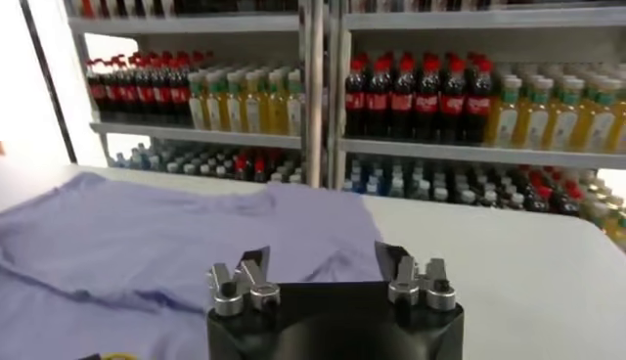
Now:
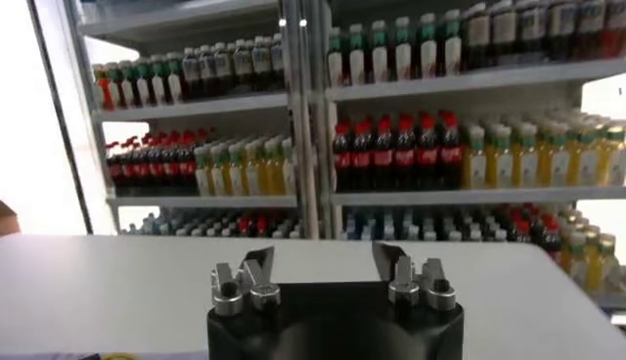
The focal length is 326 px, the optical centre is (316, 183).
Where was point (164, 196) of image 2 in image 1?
[154, 125]
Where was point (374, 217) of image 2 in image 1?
[381, 167]
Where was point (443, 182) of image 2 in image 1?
[465, 136]
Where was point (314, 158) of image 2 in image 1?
[324, 98]
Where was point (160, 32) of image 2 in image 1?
out of view
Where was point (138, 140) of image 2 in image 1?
[124, 59]
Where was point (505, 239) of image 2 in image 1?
[521, 203]
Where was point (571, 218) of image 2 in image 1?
[592, 187]
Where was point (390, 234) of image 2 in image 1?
[399, 187]
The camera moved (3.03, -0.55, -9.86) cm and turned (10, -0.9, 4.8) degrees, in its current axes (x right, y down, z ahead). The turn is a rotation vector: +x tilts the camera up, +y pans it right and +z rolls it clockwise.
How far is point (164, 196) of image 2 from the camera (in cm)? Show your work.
In image 1: (154, 125)
Lens distortion: small
With the camera's turn undone = (154, 125) rotated by (-10, 0.9, -4.8) degrees = (160, 196)
Disparity in x = 160 − 164 = -4 px, too small to triangulate
Depth ≈ 130.9 cm
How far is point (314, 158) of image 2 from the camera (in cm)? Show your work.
In image 1: (324, 98)
Lens distortion: small
With the camera's turn undone = (324, 98) rotated by (-10, 0.9, -4.8) degrees = (324, 156)
Disparity in x = 324 − 314 = 10 px
Pixels from centre = 324 − 316 = 8 px
Depth = (focal length × move right − pixels from centre × move ahead) / disparity = (326 × 3.03 − 8 × (-9.86)) / 10 = (987.78 − (-78.88)) / 10 = 1066.66 / 10 = 106.7 cm
